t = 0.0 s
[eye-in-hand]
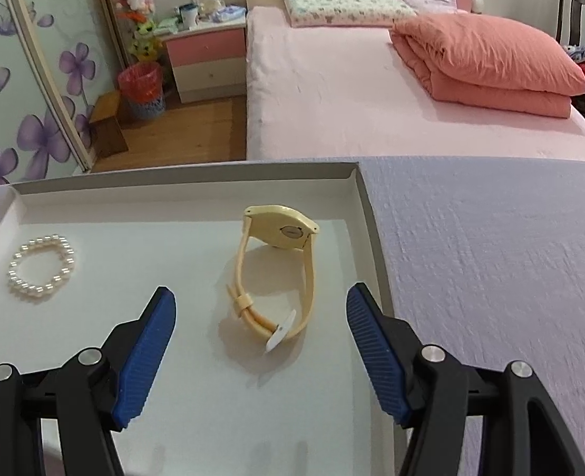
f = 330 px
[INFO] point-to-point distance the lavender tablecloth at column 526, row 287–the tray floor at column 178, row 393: 24.6 centimeters
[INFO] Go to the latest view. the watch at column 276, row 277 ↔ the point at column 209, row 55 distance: 170.4 centimeters
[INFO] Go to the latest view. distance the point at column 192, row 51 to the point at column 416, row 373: 183.8 centimeters
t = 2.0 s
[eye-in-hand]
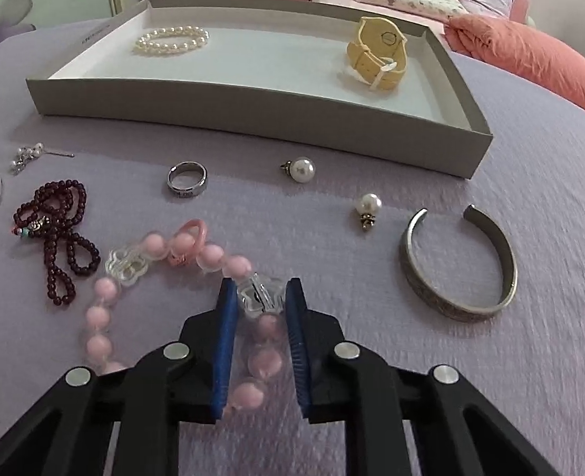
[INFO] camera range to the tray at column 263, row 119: 17.1 centimeters
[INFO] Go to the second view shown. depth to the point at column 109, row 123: 18.6 centimeters
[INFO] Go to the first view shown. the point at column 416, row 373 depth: 7.5 centimeters
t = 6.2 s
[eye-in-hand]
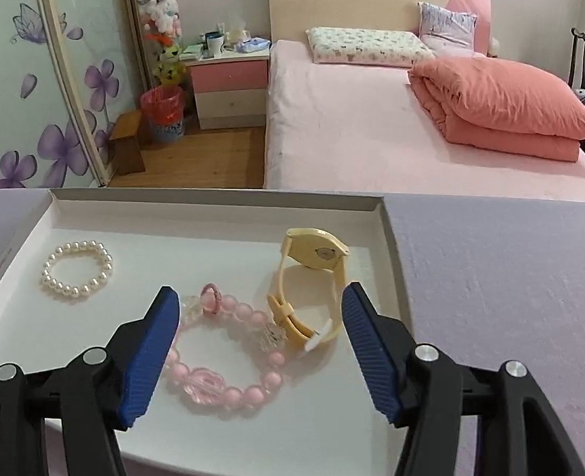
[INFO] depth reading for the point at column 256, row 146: 171.1 centimeters
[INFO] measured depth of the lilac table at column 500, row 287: 23.3 centimeters
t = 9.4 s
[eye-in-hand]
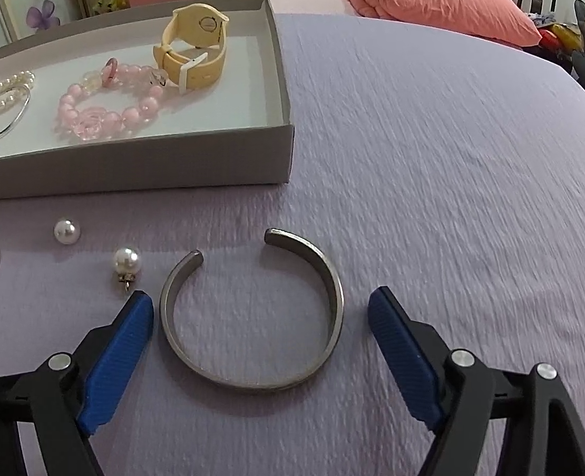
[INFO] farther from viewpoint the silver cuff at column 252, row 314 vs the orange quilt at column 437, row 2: The orange quilt
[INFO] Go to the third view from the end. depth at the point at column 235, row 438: 9.9 centimeters
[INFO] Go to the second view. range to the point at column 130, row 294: 12.5 centimeters
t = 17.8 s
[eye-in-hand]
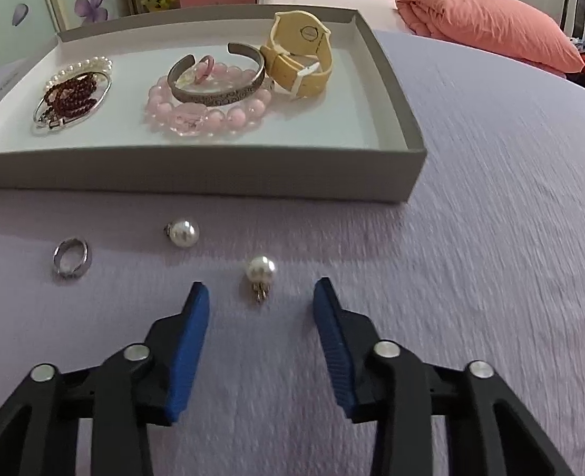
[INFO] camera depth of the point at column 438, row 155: 18.3 centimeters
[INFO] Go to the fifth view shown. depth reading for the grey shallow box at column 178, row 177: 14.3 centimeters
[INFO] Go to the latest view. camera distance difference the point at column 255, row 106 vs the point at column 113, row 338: 6.5 centimeters
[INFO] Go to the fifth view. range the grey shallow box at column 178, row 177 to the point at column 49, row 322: 9.4 centimeters
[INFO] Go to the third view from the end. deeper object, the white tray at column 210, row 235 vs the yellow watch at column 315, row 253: The white tray
